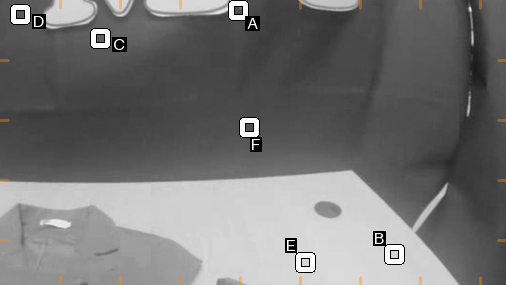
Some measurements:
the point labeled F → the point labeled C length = 0.340 meters
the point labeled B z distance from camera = 0.446 meters
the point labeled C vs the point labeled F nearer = the point labeled C
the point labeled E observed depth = 0.426 meters
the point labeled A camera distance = 0.499 meters
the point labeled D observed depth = 0.413 meters
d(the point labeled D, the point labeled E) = 0.702 meters
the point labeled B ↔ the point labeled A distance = 0.532 meters
